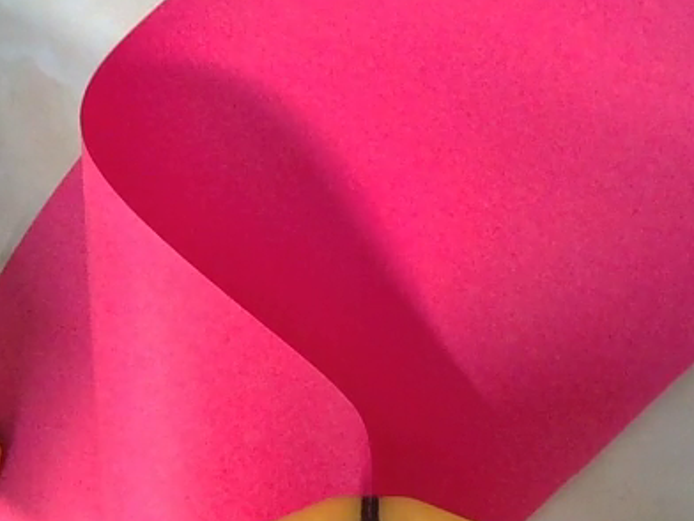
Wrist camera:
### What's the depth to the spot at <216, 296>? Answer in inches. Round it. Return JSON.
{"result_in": 4}

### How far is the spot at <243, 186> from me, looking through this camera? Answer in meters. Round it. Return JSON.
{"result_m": 0.11}

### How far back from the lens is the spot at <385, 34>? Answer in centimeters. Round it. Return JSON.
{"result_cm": 10}

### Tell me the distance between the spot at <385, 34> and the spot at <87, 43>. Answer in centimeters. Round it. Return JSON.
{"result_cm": 6}

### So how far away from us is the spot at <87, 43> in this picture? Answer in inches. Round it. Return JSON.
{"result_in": 5}

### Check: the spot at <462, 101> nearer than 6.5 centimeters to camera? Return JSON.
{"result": false}

